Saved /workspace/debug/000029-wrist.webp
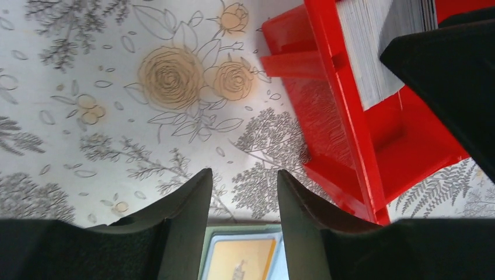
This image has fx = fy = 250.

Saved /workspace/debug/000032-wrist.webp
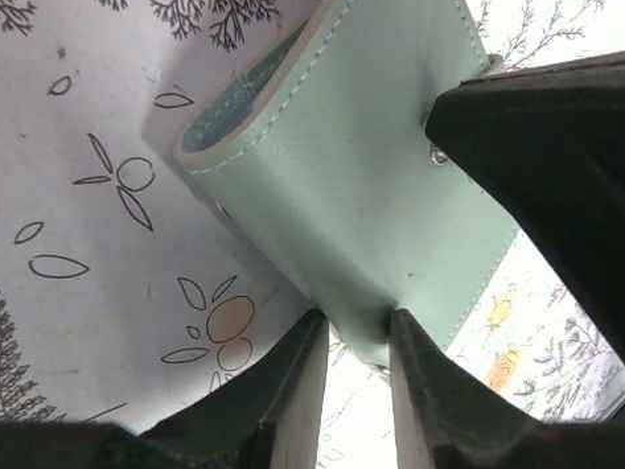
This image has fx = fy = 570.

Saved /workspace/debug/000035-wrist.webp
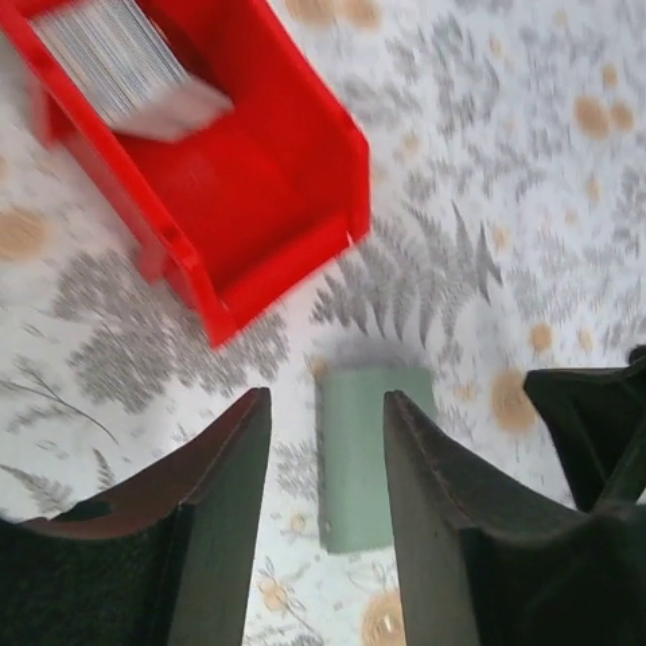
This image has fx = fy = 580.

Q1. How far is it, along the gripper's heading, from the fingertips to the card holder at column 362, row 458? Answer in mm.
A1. 88

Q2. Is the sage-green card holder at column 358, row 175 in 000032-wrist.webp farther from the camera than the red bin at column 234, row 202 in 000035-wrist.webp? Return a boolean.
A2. false

